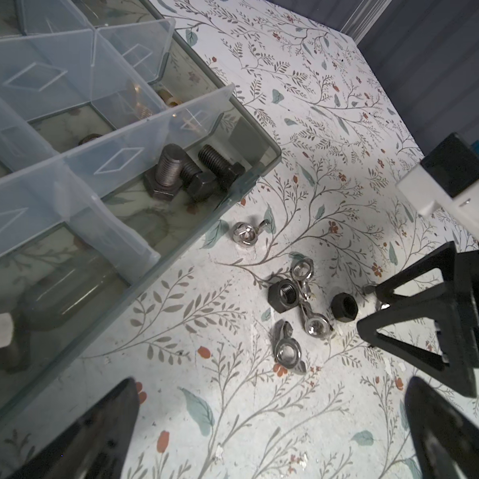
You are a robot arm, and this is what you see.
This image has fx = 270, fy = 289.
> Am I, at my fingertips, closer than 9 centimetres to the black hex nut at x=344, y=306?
no
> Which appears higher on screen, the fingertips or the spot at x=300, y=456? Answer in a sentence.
In the image, the fingertips appear higher than the spot at x=300, y=456.
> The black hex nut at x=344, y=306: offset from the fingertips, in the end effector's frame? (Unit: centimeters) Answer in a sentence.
It's 7.2 centimetres right, 8.7 centimetres down and 14.6 centimetres forward.
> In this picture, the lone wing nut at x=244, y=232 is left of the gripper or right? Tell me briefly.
Left, no doubt.
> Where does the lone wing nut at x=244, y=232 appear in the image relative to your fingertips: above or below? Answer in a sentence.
In the image, the lone wing nut at x=244, y=232 is above the fingertips.
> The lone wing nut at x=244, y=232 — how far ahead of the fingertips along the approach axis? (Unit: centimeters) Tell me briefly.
Roughly 14.5 centimetres ahead of the tips.
